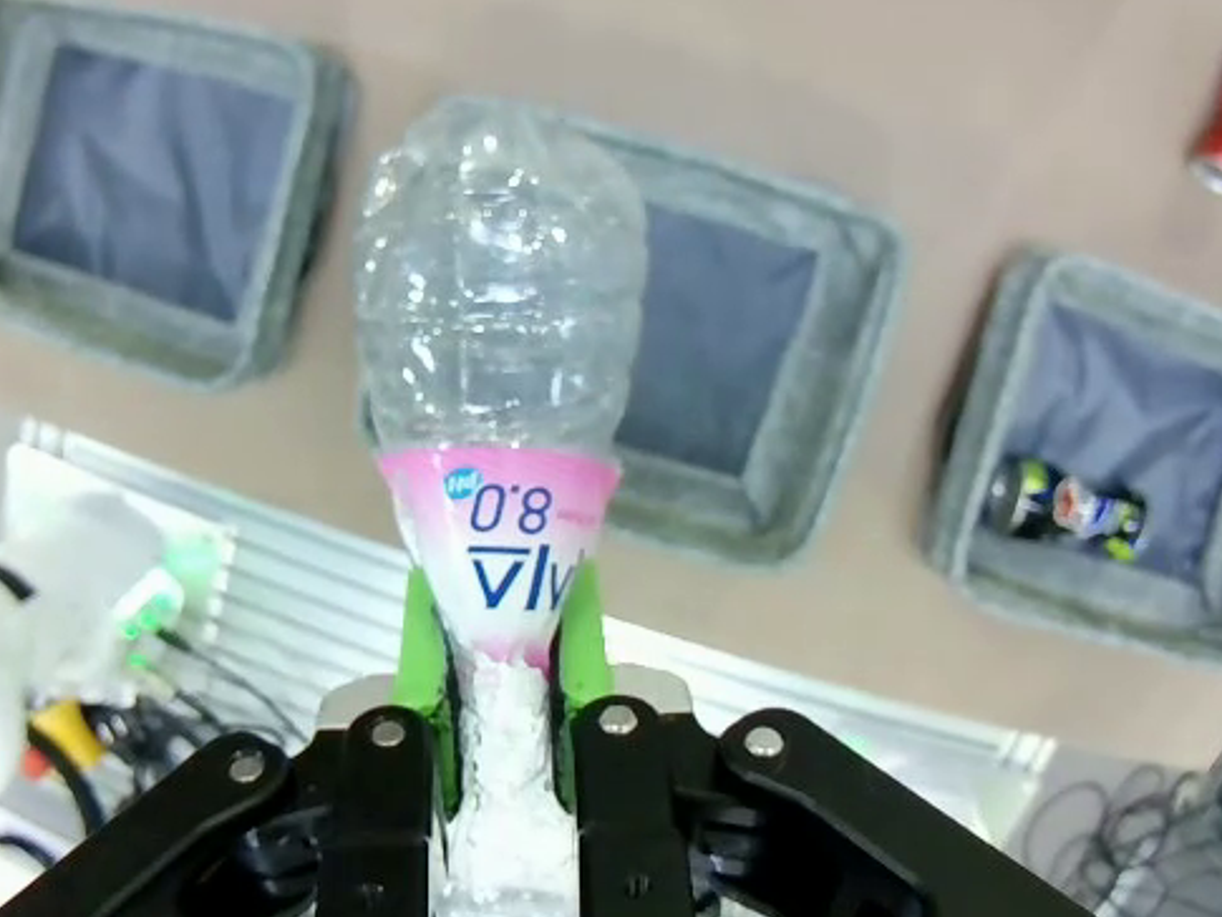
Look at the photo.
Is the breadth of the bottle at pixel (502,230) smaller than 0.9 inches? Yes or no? no
